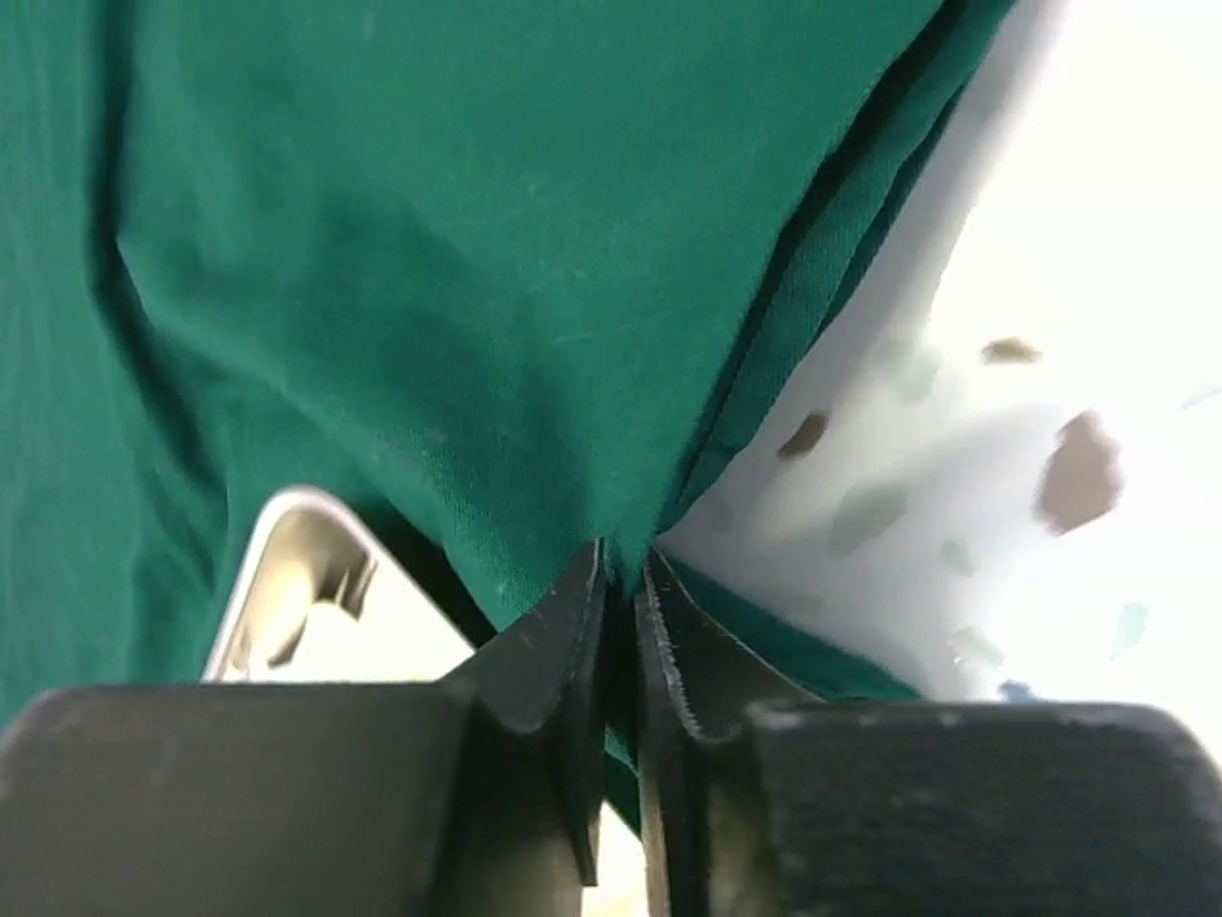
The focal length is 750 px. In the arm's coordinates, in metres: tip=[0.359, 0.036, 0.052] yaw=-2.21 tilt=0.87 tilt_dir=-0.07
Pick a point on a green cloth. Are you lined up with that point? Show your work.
Green cloth: pixel (482, 268)
Where the gripper would land, going straight down: (664, 540)
Offset right in the picture ≈ -0.060 m
Offset up in the picture ≈ 0.061 m
Picture right, in the arm's axes = (cos(yaw), sin(yaw)) = (cos(-2.21), sin(-2.21)) = (-0.597, -0.803)
Picture up, in the arm's axes = (-sin(yaw), cos(yaw)) = (0.803, -0.597)
Move = offset right · picture right + offset up · picture up = -0.060 · (-0.597, -0.803) + 0.061 · (0.803, -0.597) = (0.085, 0.012) m
Target = tip + move = (0.359, 0.036) + (0.085, 0.012) = (0.444, 0.048) m
Distance to move = √(0.085² + 0.012²) = 0.086 m
Lined up (within 0.02 m)? 0.086 ≥ 0.02, so no
